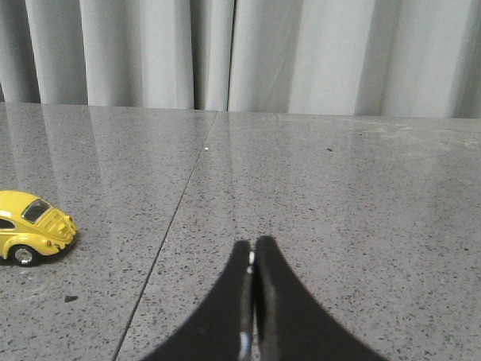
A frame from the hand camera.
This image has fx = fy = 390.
If the hand keeps moving straight where it points, how far until the fingertips are level with the car? (Unit: inches) Roughly is fine. Format: JSON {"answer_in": 5}
Relative to the gripper, is the car on the left? Format: JSON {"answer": true}
